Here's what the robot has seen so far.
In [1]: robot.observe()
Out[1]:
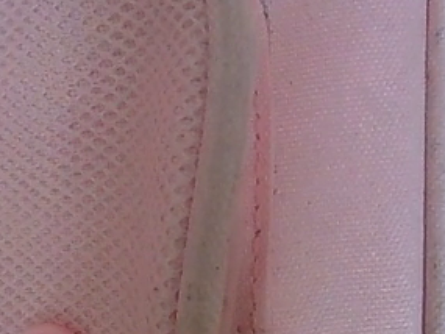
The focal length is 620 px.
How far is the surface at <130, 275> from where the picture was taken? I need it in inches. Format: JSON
{"result_in": 3.6}
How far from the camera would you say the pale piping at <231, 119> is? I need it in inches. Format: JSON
{"result_in": 3.3}
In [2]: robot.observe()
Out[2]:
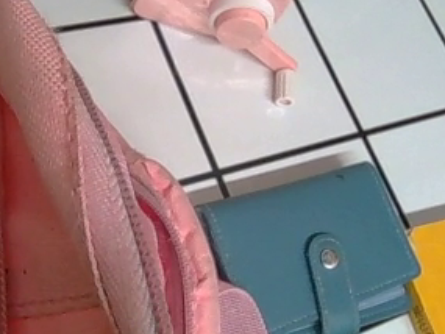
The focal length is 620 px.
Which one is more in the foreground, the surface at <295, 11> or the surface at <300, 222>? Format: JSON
{"result": "surface at <300, 222>"}
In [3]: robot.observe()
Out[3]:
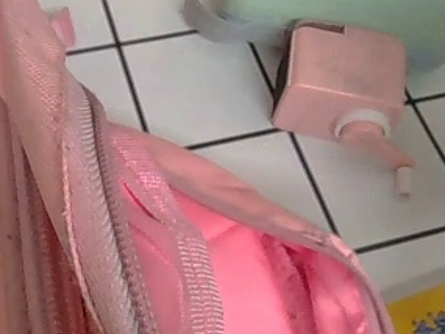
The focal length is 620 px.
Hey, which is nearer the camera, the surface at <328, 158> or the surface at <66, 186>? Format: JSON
{"result": "surface at <66, 186>"}
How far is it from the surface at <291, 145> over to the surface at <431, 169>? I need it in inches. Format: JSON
{"result_in": 3.9}
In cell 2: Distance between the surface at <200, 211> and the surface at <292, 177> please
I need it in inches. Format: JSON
{"result_in": 2.7}
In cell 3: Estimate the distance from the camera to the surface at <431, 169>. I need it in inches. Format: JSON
{"result_in": 17.7}
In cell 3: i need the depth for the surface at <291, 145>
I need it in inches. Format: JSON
{"result_in": 17.4}
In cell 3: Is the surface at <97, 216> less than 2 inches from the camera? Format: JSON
{"result": false}
